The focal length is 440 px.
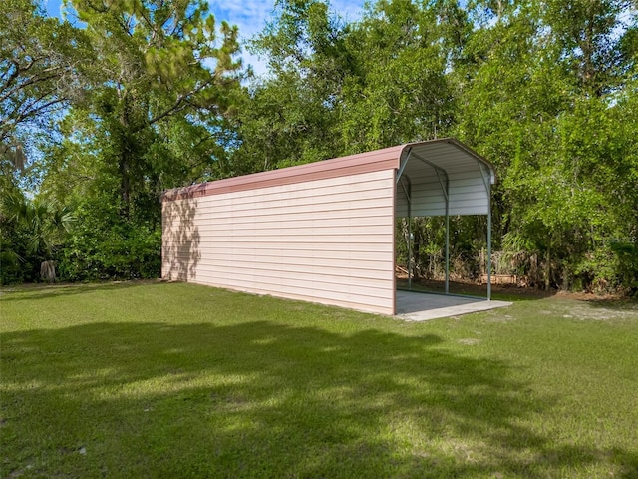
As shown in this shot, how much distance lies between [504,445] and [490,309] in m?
4.99

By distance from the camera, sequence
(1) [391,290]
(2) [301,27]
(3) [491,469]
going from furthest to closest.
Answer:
(2) [301,27] → (1) [391,290] → (3) [491,469]

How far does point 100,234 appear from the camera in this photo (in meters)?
11.7

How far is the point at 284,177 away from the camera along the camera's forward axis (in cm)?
824

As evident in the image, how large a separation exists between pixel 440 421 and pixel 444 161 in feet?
20.2

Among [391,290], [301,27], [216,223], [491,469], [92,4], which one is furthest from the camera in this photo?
[301,27]

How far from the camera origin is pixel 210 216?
1049 centimetres

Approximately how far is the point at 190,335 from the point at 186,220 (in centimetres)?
664

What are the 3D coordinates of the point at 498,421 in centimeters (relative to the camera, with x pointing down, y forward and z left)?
(112, 274, -111)

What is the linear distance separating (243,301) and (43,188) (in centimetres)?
918

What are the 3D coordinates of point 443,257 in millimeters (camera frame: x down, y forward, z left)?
(501, 12031, -3371)

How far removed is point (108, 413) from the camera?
2.86 metres

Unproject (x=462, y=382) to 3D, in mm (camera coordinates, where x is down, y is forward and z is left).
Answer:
(1119, 3465, -1119)

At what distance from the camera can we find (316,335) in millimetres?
5121

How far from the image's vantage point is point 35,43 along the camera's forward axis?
9.92 metres

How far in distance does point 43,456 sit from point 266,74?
53.7ft

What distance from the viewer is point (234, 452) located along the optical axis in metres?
2.36

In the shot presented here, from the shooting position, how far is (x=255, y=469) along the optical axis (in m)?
2.20

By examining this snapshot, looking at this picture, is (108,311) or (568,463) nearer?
(568,463)

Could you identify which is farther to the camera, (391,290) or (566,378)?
(391,290)

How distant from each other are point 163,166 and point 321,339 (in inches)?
394

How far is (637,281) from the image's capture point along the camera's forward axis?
7.99 metres

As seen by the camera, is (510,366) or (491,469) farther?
(510,366)
